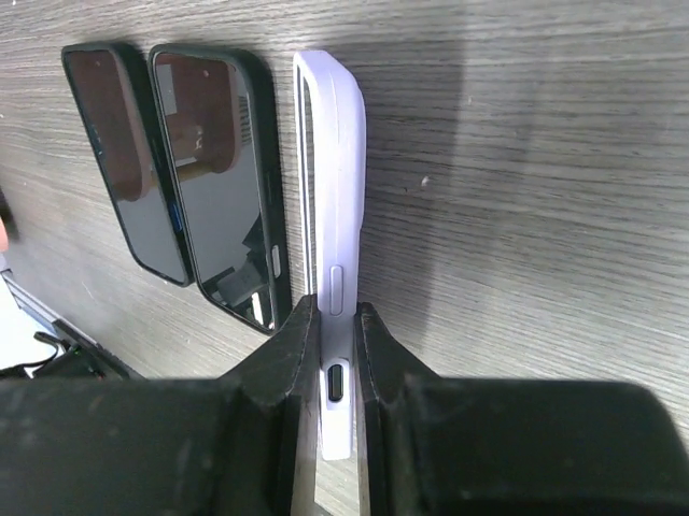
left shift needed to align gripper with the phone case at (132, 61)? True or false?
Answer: true
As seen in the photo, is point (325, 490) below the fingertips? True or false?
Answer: true
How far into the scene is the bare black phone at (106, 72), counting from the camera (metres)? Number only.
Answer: 0.23
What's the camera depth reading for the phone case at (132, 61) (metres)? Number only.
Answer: 0.21
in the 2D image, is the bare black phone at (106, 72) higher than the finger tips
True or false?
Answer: true
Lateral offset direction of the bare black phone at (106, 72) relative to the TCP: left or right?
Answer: left
